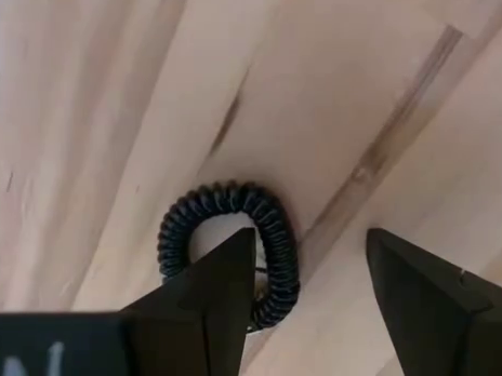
Input: Identify whether the black spring keychain at pixel <218, 192> is left or right of the gripper in the image.
A) left
B) right
Output: A) left
Input: Distance of the black spring keychain at pixel <218, 192> from the lens?
A) 2.0 cm
B) 3.4 cm
C) 10.6 cm
D) 6.0 cm
Output: C) 10.6 cm
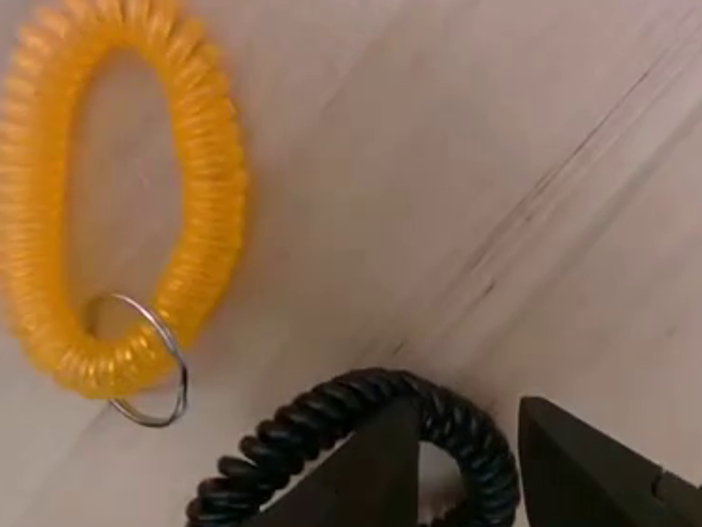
Input: Identify whether the orange keychain at pixel <117, 185> is left or right of the gripper in the image.
A) left
B) right
Output: A) left
Input: Distance of the orange keychain at pixel <117, 185> from the lens?
A) 4.3 cm
B) 9.0 cm
Output: B) 9.0 cm
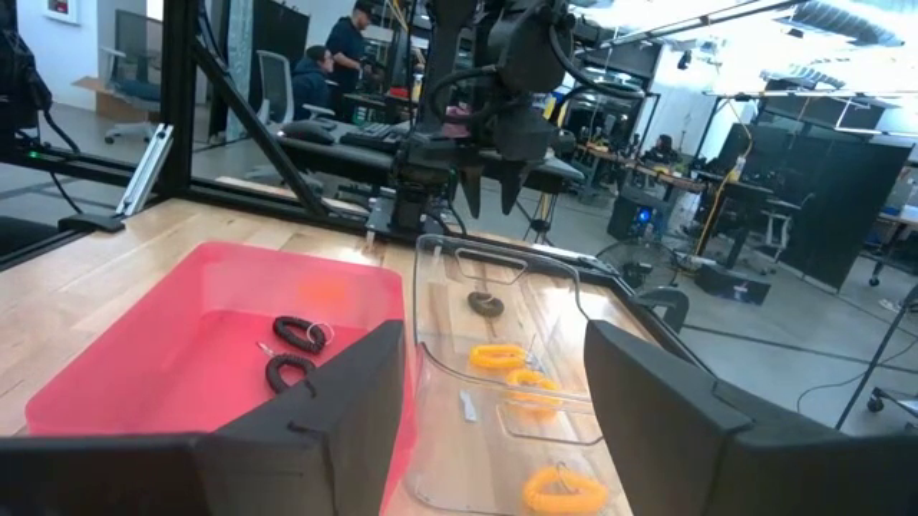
Input: Identify whether the red tray at pixel <129, 359> is left or right of the gripper in the image.
A) right
B) left
Output: B) left
Input: Distance of the red tray at pixel <129, 359> from the lens?
A) 17.3 cm
B) 5.7 cm
C) 10.0 cm
D) 30.2 cm
Output: D) 30.2 cm
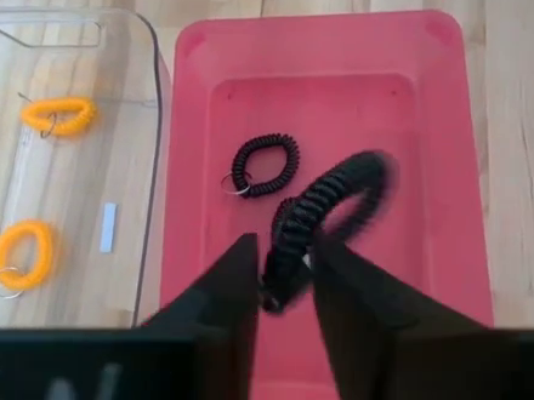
Input: Identify whether the pink tray at pixel <442, 146> is left or right of the gripper in the image.
A) right
B) left
Output: A) right
Input: Distance of the pink tray at pixel <442, 146> from the lens?
A) 12.5 cm
B) 59.5 cm
C) 27.3 cm
D) 129.6 cm
Output: C) 27.3 cm
